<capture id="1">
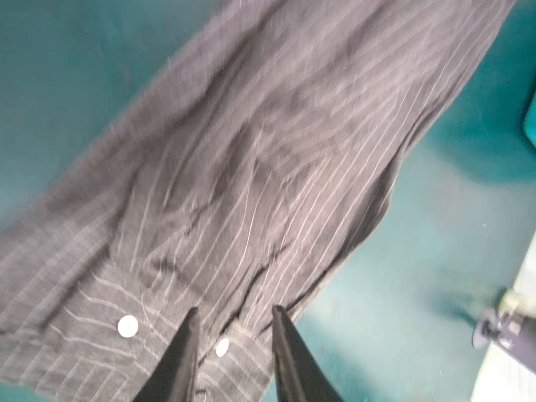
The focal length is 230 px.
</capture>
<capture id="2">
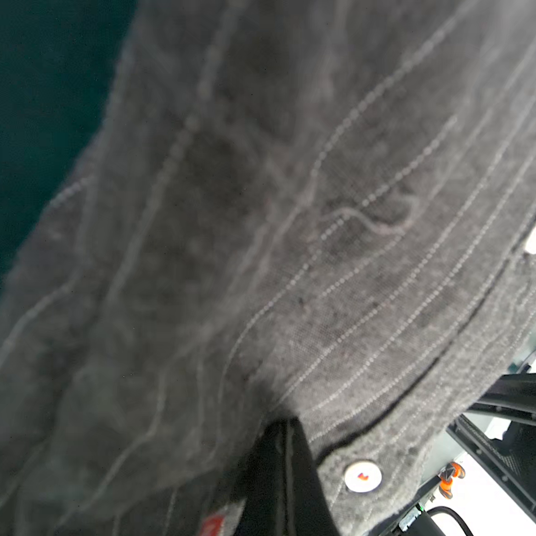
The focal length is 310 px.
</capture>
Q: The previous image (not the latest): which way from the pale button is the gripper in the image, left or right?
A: right
